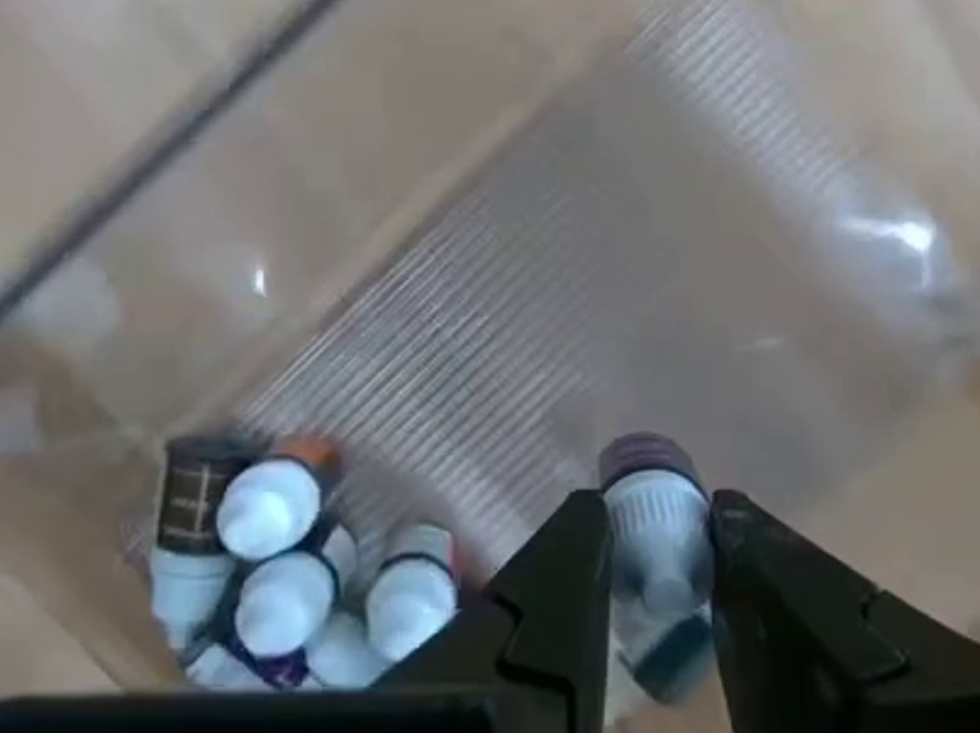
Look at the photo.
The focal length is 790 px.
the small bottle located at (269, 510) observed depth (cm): 15.3
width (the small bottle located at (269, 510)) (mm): 16
